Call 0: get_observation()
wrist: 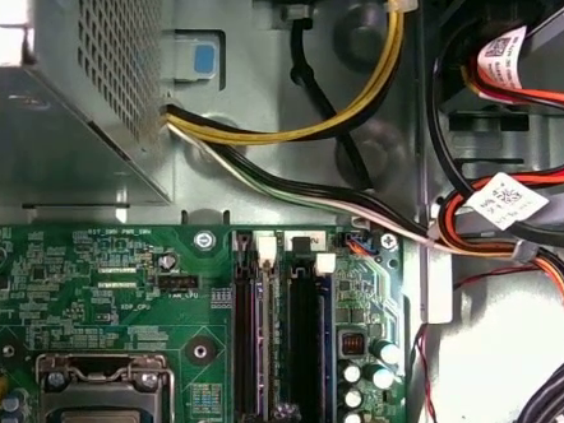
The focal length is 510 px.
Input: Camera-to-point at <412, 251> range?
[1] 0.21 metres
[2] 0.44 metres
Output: [1]
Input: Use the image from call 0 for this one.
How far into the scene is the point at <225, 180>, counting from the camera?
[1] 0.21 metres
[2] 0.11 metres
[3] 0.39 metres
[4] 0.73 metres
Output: [1]
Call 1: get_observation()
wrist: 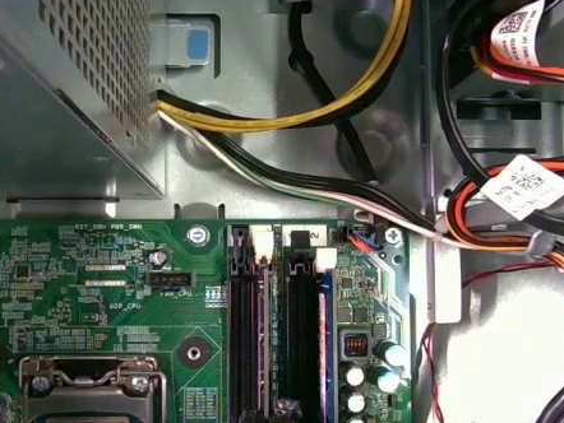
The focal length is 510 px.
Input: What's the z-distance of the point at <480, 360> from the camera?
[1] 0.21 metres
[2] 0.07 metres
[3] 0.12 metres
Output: [1]
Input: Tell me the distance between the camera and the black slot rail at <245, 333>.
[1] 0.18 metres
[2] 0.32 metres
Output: [1]
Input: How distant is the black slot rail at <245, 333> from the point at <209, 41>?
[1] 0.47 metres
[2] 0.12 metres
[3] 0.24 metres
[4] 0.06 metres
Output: [2]
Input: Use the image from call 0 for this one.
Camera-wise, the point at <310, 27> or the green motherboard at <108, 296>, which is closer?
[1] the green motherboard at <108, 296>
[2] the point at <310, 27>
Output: [1]
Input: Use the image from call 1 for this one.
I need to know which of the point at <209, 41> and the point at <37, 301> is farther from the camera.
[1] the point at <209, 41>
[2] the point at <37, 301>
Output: [1]
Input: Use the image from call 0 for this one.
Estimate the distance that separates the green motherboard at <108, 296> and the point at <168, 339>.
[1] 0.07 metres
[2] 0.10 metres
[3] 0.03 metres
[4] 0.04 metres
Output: [3]
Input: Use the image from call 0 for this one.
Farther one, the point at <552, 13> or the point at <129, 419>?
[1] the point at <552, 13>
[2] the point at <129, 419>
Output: [2]
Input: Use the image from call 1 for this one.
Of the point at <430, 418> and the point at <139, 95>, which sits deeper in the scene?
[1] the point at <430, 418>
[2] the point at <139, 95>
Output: [1]
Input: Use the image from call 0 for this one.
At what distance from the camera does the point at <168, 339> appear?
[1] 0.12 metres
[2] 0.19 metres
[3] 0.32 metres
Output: [2]
